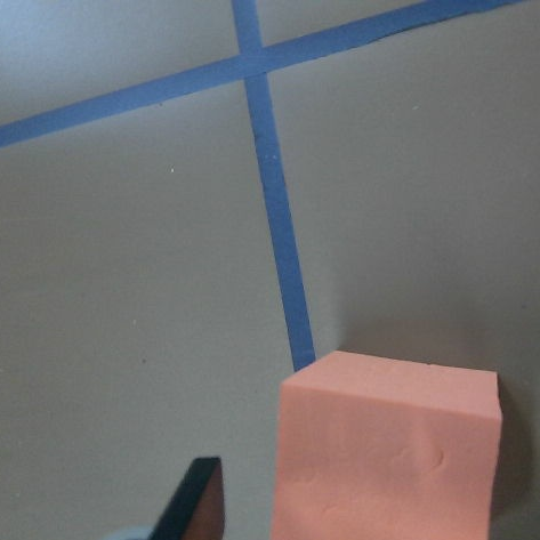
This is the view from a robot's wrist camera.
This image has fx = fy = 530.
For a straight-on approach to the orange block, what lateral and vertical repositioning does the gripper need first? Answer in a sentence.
For the TCP to aim directly at the orange block, the required in-plane correction is 1 millimetre to the right and 15 millimetres up.
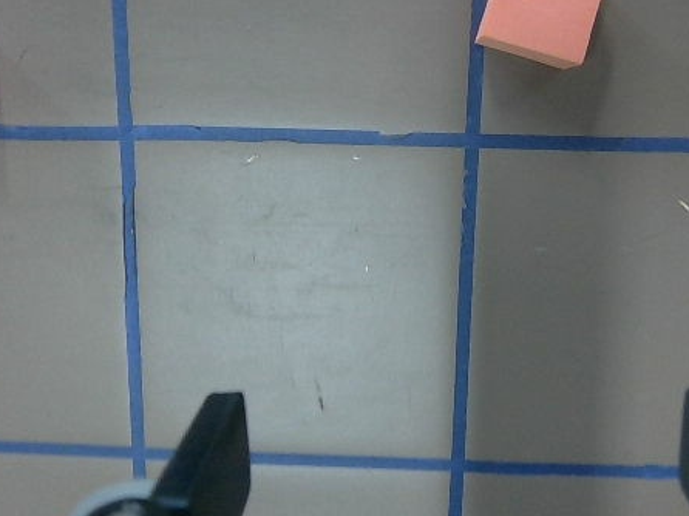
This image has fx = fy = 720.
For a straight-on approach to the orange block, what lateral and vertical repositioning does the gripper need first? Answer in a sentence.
For the TCP to aim directly at the orange block, the required in-plane correction is 59 millimetres to the right and 114 millimetres up.
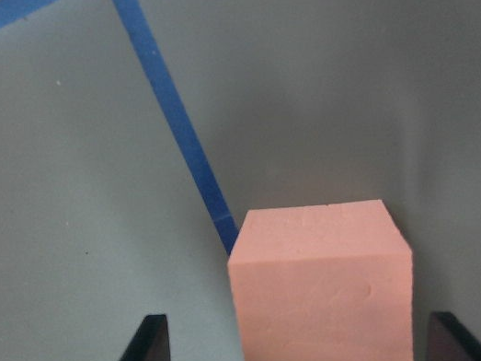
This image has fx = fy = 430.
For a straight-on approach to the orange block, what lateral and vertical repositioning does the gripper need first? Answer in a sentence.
For the TCP to aim directly at the orange block, the required in-plane correction is 7 millimetres to the right and 22 millimetres up.
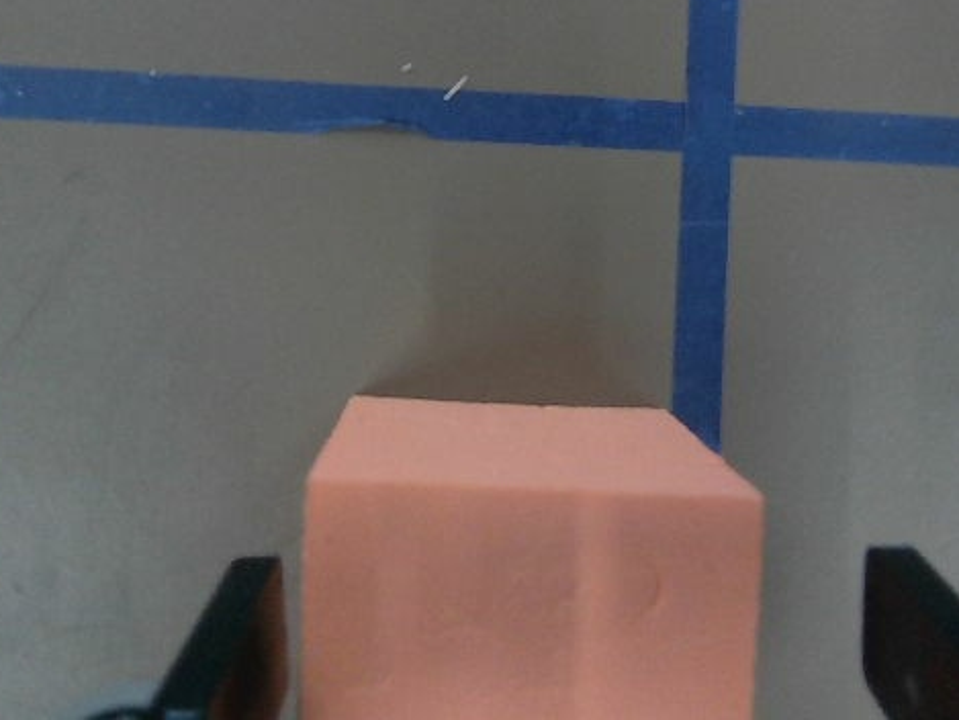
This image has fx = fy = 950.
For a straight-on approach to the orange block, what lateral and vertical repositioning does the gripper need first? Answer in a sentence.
For the TCP to aim directly at the orange block, the required in-plane correction is 9 millimetres to the left and 19 millimetres up.
